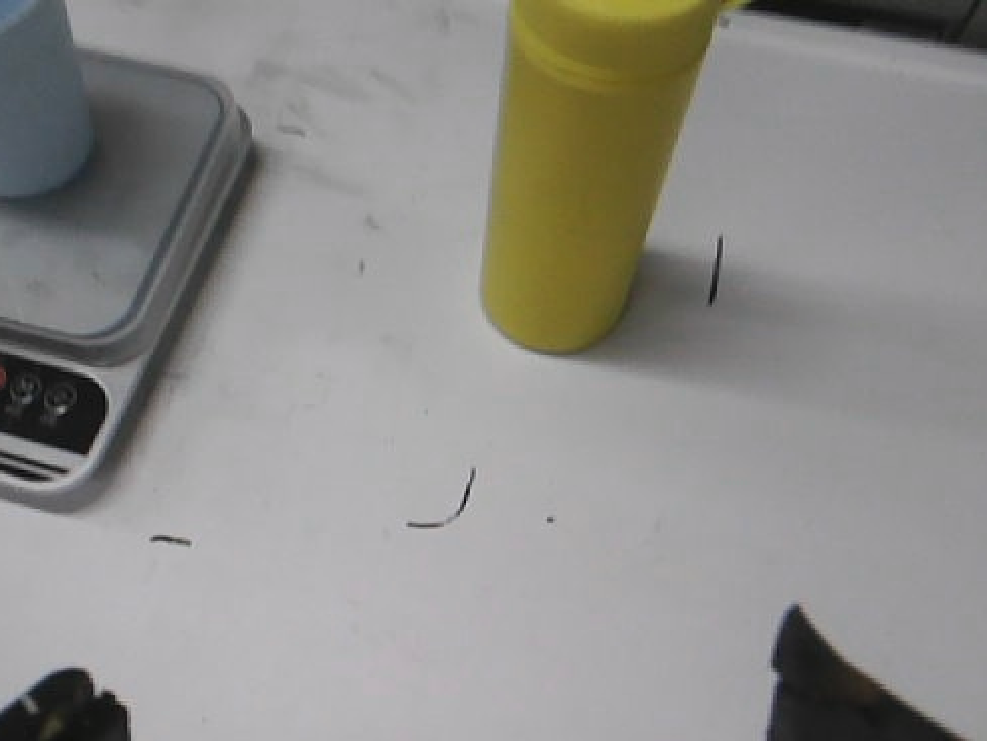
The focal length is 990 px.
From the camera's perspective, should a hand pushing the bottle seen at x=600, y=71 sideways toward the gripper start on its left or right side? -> right
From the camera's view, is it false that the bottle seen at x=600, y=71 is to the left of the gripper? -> yes
